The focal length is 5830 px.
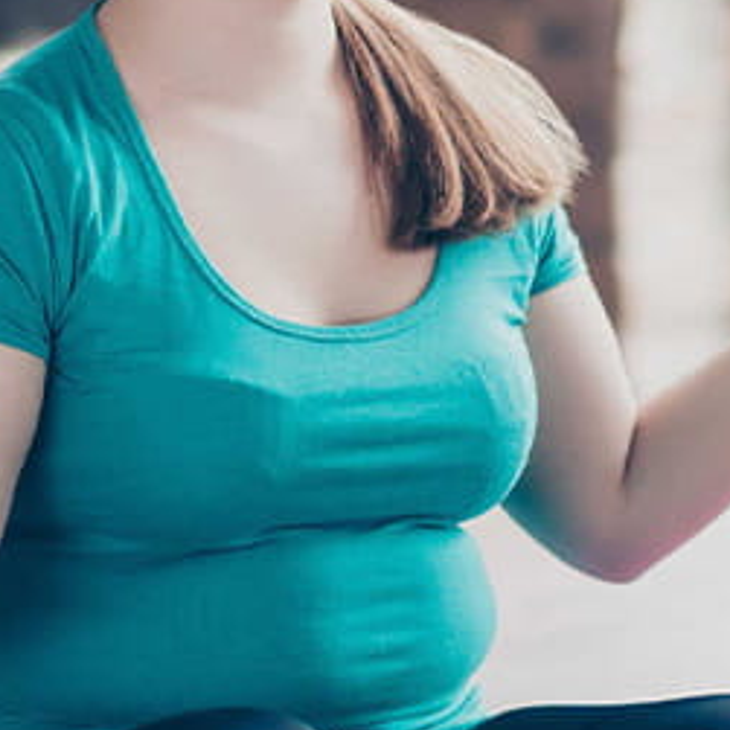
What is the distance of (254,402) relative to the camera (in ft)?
8.91

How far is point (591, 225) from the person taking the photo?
307 inches

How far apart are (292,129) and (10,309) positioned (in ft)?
0.90

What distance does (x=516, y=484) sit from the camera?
3.13 metres

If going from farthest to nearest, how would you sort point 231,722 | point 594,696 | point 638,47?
point 638,47, point 594,696, point 231,722

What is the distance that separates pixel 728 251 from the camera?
7.92 metres

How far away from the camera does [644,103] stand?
7721mm

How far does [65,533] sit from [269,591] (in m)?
0.10

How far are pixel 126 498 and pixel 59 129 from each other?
0.18m

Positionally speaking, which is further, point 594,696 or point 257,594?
point 594,696

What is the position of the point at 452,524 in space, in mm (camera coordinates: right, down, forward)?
(43, 80, 2902)

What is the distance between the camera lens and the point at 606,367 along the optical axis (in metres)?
3.09

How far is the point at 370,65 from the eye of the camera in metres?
2.97

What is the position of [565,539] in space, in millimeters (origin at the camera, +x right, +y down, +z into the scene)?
(108, 94, 3128)

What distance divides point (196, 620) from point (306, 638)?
56mm

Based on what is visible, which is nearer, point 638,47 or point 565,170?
point 565,170

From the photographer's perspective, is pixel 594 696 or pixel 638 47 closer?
pixel 594 696

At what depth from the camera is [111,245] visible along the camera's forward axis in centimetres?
273

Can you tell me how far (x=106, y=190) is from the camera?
108 inches

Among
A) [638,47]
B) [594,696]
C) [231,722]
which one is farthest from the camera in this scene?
[638,47]

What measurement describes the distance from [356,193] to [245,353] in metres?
0.20

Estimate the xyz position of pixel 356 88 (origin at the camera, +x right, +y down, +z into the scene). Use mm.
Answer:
(-4, -141, 2965)

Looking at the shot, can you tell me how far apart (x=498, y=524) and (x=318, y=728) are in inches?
134
